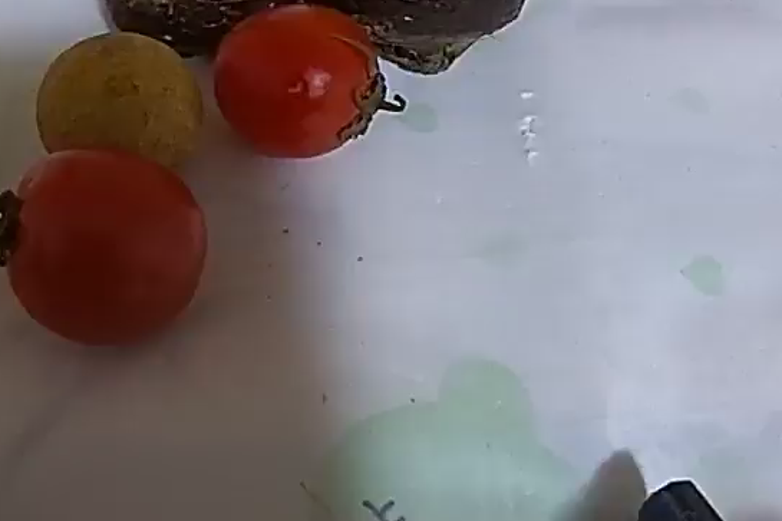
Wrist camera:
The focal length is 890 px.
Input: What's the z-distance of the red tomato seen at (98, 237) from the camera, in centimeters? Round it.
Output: 12 cm
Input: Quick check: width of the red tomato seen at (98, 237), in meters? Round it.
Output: 0.03 m
